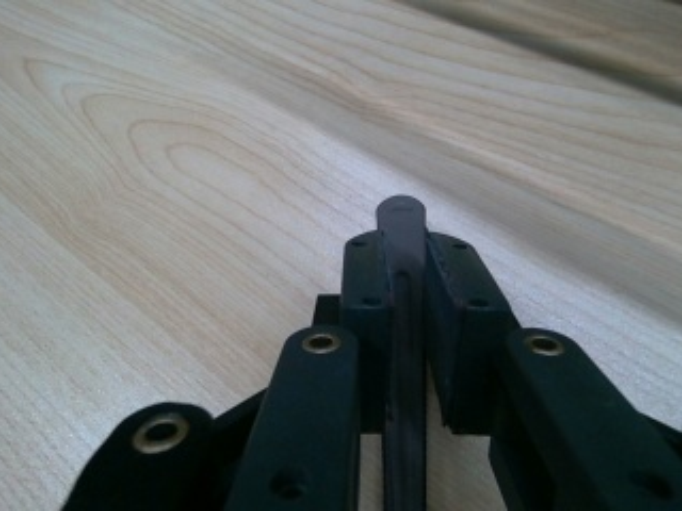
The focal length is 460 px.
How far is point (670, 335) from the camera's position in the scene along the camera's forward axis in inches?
4.11

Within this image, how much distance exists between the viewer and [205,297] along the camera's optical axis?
130 millimetres

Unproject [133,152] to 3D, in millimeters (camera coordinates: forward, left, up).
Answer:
(166, 72, 36)

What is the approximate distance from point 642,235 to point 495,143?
0.163 feet

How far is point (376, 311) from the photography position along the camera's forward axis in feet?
0.245

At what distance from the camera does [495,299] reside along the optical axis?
2.96 inches

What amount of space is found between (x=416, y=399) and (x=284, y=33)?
160 millimetres

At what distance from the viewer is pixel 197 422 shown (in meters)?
0.061

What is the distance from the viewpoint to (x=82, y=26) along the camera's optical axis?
21.5cm

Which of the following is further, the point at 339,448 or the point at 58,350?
the point at 58,350

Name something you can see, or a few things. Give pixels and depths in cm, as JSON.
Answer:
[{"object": "thin dark strip", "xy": [403, 226], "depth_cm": 10.0}]

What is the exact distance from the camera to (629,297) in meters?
0.111

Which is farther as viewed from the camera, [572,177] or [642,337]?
[572,177]

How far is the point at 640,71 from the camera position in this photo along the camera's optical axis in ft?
0.488

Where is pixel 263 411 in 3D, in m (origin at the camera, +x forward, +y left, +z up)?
(0.058, 0.010, -0.019)

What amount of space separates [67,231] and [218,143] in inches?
2.17

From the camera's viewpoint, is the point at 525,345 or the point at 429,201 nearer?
the point at 525,345

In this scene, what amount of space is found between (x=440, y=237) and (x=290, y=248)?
5.1 cm
